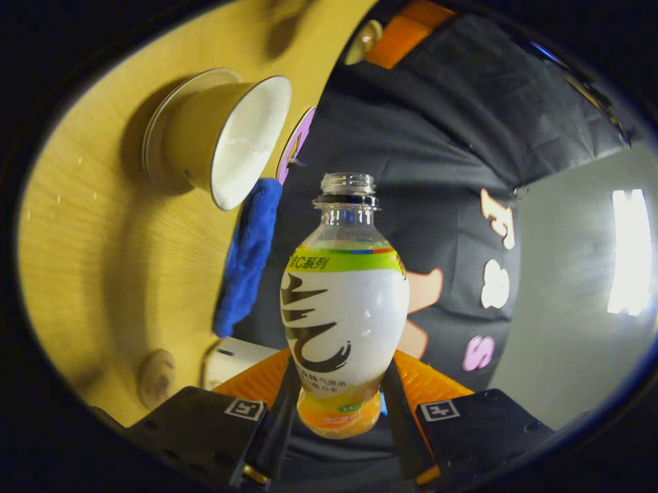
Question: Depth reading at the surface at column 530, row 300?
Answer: 90.8 centimeters

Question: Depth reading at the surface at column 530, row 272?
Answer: 98.4 centimeters

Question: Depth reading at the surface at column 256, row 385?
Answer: 8.2 centimeters

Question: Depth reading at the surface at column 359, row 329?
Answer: 8.3 centimeters

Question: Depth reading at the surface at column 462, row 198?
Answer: 90.5 centimeters

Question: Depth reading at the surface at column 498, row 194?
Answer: 99.1 centimeters

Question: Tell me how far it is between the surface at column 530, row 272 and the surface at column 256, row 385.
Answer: 162.5 centimeters

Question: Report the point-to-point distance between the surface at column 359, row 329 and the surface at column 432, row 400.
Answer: 5.1 centimeters

